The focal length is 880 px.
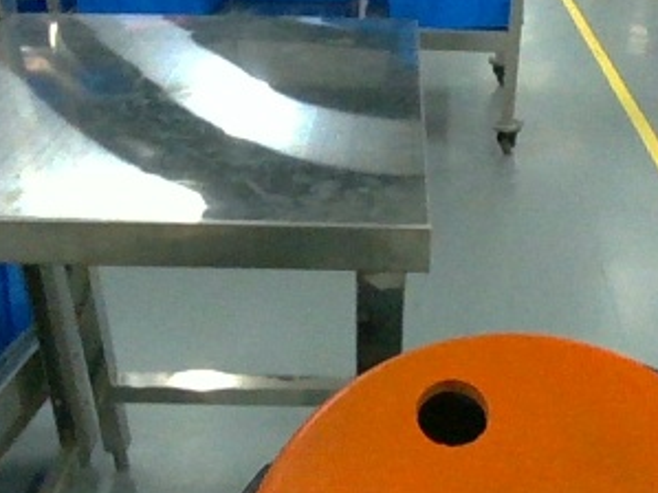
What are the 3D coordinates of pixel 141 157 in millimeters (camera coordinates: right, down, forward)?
(-161, -76, 782)

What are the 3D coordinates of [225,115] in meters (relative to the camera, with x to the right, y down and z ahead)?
(-0.099, -0.126, 0.875)

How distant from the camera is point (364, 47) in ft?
3.588

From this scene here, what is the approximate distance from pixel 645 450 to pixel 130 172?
71.5 cm

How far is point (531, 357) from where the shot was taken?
7.0 centimetres

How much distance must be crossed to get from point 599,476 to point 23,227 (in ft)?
2.164

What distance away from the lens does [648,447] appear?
66 millimetres

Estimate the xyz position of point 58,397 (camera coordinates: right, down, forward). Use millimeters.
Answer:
(-442, 249, 1466)

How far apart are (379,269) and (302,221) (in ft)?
0.223

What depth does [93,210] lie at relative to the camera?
2.259 feet

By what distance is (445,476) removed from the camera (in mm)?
66

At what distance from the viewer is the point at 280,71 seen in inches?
39.35

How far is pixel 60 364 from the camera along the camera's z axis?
1421mm

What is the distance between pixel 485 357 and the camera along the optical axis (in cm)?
7.0

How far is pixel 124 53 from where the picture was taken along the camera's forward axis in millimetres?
1063
